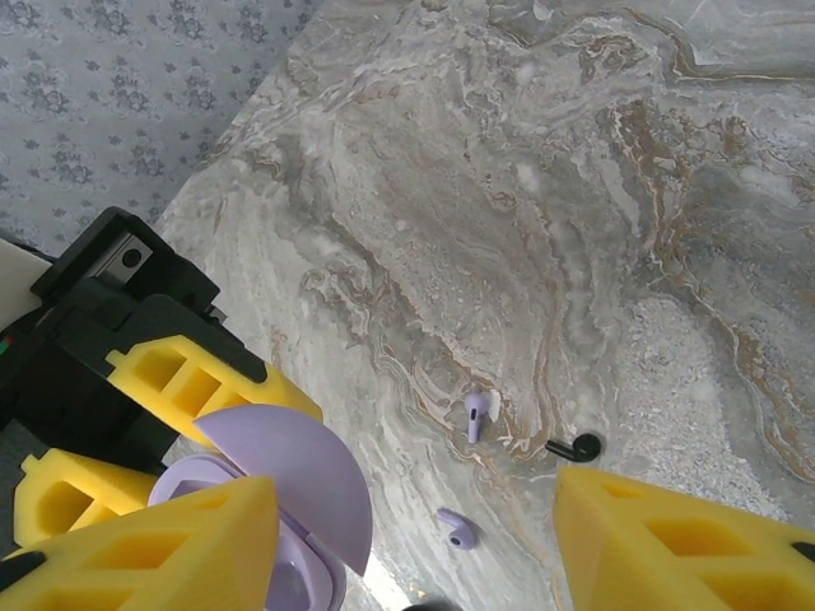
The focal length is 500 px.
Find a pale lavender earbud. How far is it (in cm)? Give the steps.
Location: (462, 537)
Opposite edges: (447, 509), (468, 548)
Size in the image = sqrt((468 - 447)^2 + (548 - 509)^2) = 44 px
True size: about 2.6 cm
Distance = focal length * true size / size in the image = 500 * 2.6 / 44 = 29.5 cm
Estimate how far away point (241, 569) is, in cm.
7.7
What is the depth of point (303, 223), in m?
0.503
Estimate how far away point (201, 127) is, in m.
0.688
